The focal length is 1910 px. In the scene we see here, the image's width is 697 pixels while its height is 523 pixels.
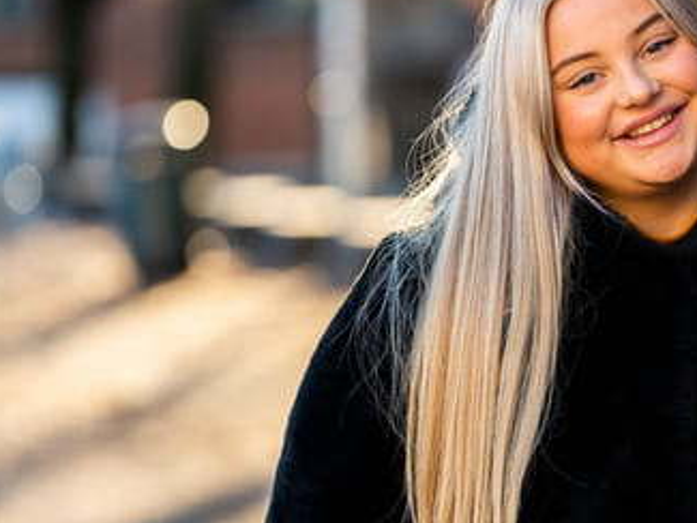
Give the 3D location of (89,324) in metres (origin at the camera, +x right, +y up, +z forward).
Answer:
(-2.01, -0.49, 15.03)

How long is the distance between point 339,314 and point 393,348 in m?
0.12

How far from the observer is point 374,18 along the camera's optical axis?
1509 inches

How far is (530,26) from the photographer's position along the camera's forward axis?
2.69 metres

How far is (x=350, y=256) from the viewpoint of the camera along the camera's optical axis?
58.1 feet

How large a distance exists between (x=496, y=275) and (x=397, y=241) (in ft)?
0.72

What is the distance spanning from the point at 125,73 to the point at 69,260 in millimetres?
23734

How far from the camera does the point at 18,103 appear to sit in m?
42.1

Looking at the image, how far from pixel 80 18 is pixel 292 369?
15.9 meters

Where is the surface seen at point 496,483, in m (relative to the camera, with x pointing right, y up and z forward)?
(0.20, -0.31, 2.64)

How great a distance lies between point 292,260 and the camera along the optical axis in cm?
1893

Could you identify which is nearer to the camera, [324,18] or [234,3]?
[324,18]

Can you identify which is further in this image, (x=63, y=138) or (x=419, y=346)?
(x=63, y=138)

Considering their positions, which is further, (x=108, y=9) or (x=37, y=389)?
(x=108, y=9)

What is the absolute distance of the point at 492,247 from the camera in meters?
2.67

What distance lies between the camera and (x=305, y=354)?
13122 mm

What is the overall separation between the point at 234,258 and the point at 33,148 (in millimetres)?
10225

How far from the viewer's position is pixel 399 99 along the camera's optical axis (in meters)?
39.9

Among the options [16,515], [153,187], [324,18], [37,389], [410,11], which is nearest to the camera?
[16,515]

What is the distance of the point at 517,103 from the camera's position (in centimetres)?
269

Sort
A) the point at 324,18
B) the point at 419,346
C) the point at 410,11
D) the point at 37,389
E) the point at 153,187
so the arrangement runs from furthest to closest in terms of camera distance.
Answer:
1. the point at 410,11
2. the point at 324,18
3. the point at 153,187
4. the point at 37,389
5. the point at 419,346

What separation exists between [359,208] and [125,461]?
1041 centimetres

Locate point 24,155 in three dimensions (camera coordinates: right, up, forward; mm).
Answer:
(-4594, 1512, 27531)
